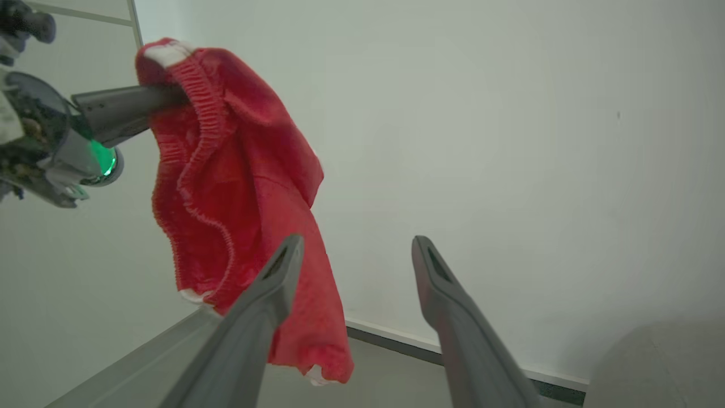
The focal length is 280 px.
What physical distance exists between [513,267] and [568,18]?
0.429 m

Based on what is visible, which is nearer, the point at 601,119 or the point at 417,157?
the point at 601,119

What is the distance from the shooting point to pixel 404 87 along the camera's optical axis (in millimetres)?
537

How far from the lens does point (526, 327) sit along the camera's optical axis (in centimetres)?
58.3

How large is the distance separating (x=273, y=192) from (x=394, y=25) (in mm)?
496

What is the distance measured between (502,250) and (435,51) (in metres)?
0.401

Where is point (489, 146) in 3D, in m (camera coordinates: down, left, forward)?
(-0.146, -0.240, 0.500)

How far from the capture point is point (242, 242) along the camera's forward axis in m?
0.190

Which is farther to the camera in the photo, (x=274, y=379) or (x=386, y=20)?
(x=274, y=379)

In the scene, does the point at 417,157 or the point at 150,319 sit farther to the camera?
the point at 150,319

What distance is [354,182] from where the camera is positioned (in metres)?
0.672

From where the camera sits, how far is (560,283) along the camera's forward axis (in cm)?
51.9

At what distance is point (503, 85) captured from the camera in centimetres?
45.6

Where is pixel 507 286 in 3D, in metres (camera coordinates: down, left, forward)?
(0.129, -0.315, 0.574)

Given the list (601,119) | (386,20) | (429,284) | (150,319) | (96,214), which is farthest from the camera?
(150,319)

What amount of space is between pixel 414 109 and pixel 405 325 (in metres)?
0.549

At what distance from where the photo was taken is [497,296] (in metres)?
0.593

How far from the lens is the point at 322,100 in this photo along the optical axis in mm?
639

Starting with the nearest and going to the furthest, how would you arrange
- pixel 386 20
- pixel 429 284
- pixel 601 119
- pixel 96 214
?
pixel 429 284 < pixel 601 119 < pixel 386 20 < pixel 96 214

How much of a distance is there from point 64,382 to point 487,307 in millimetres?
970

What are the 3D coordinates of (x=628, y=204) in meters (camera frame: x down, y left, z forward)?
(-0.035, -0.438, 0.425)

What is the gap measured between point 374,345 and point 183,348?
0.581 m

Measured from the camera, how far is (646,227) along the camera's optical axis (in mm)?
422
